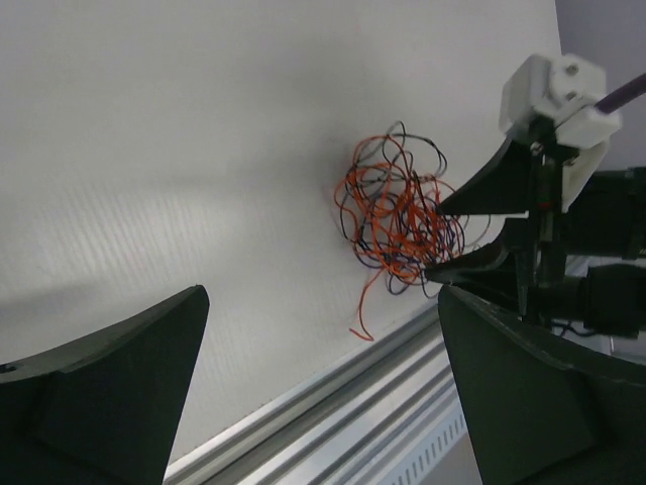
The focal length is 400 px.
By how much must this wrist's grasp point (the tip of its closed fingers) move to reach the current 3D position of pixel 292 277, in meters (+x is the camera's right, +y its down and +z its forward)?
(-0.014, 0.001, 0.158)

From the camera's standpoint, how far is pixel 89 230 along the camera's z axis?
22.7 cm

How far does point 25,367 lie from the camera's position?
0.253 feet

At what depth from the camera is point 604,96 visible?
0.631 feet

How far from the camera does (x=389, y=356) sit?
1.227 feet

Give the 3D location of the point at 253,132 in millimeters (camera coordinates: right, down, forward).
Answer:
(-43, -88, 288)

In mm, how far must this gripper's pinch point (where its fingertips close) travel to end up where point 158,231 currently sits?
141

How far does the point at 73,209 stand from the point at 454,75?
16.10 inches

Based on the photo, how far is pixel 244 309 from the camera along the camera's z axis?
0.934 ft

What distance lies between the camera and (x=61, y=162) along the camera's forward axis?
0.22m

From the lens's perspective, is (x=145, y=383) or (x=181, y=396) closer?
(x=145, y=383)

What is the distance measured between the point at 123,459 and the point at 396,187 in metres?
0.33

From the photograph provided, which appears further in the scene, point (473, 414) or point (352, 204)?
point (352, 204)

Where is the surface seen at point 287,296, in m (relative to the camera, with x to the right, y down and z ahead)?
(-0.020, 0.033, 0.305)

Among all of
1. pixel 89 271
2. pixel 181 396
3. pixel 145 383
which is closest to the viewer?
pixel 145 383

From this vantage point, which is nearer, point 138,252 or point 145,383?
point 145,383

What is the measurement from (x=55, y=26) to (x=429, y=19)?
35.6 cm

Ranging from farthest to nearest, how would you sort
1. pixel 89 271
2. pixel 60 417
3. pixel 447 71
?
pixel 447 71 → pixel 89 271 → pixel 60 417

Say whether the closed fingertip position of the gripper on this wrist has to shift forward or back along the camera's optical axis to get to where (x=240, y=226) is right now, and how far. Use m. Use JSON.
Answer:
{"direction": "forward", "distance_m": 0.133}

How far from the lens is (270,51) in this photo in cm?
29.7

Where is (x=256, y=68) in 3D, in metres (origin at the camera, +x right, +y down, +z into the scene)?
(-0.041, -0.136, 0.289)

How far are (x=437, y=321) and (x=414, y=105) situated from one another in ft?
0.74

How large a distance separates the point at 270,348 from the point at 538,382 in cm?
23.6

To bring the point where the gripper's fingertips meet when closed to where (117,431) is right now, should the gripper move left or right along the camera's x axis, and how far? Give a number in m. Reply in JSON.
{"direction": "left", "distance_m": 0.042}

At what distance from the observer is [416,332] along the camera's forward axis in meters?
0.40

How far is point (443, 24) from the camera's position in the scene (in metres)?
0.43

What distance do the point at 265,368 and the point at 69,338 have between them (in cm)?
13.0
